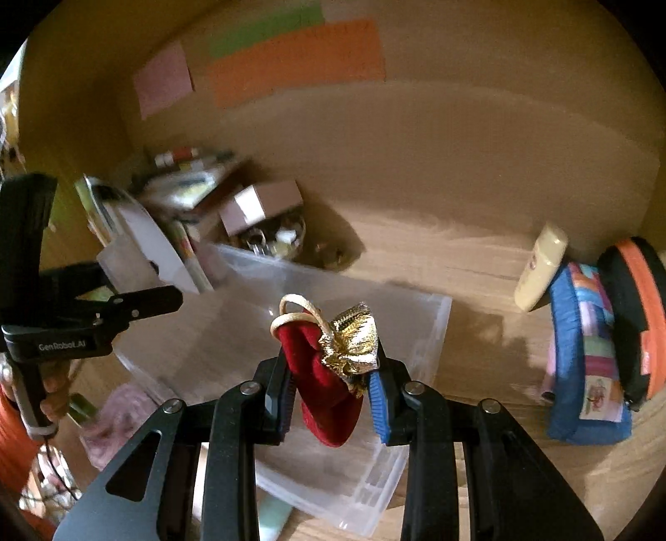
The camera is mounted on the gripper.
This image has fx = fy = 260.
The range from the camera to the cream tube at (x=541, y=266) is 18.3 cm.
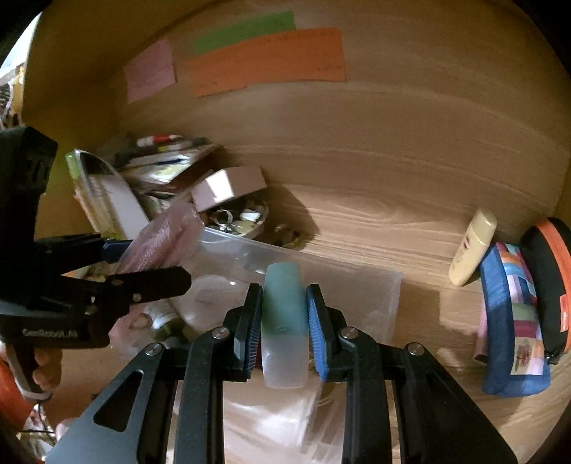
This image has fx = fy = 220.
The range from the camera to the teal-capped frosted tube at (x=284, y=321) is 10.3 cm.
